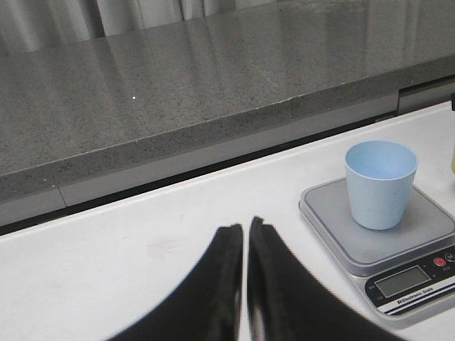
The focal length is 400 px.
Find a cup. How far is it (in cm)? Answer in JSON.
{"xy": [379, 182], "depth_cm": 41.1}
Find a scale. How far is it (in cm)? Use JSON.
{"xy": [415, 279], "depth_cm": 42.2}
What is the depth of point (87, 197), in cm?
61.3
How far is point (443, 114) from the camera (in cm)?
72.9
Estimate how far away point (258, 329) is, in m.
0.09
